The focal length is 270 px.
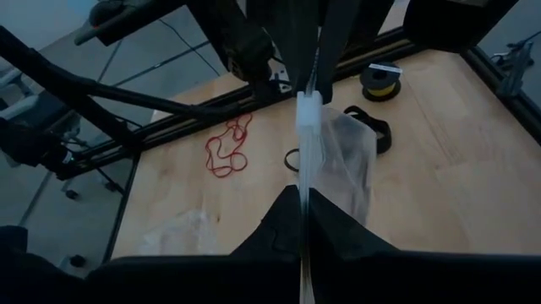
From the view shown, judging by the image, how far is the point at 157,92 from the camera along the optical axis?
7.909ft

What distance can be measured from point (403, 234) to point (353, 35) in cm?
30.0

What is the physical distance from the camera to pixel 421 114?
0.45 metres

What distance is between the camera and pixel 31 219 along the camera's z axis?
6.655 ft

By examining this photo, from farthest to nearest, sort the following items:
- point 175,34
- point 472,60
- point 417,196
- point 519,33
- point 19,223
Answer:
point 175,34 → point 19,223 → point 519,33 → point 472,60 → point 417,196

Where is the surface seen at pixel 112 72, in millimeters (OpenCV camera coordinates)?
(-1833, -928, 3112)

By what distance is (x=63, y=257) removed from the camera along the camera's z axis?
5.370 ft

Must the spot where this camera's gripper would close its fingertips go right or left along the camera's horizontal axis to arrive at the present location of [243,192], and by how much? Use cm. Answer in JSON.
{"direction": "left", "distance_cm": 6.3}

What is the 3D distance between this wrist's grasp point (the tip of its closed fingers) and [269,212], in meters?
0.03

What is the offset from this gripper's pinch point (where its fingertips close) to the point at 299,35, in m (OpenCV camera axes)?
(-0.001, -0.063, -0.007)

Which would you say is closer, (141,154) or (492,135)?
(492,135)

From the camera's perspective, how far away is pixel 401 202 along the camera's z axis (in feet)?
1.25

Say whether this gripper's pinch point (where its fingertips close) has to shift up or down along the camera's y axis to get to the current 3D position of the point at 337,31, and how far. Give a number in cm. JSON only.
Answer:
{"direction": "up", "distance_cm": 6.4}

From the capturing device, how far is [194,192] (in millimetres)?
545

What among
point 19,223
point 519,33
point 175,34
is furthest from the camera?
point 175,34

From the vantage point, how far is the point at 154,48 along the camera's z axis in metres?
3.04

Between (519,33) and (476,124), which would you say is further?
(519,33)

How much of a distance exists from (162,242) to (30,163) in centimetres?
48.1

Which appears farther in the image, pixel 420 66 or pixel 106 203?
pixel 106 203

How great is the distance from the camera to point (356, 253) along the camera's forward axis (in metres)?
0.06

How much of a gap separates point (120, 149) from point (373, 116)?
61.8cm

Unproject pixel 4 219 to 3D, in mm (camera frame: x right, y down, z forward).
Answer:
(-2152, 529, 2179)

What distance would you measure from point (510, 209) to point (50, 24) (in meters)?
5.37

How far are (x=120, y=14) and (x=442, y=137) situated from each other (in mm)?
905

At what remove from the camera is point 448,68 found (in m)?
0.48

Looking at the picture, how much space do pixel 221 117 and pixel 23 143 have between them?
1.653 feet

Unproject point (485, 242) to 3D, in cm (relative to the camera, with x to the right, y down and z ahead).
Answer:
(24.9, 10.5, 31.7)
